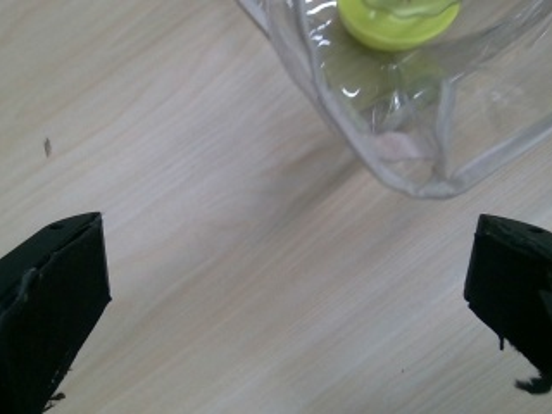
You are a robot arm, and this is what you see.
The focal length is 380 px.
1. distance from camera to pixel (363, 218)?
28.4 centimetres
2. What's the depth to pixel (7, 147)?
29.5 centimetres
3. Tell me the distance from the viewpoint to pixel (230, 126).
29.6 centimetres
4. How far is pixel (282, 214) from where the picture was taken?
28.5 centimetres
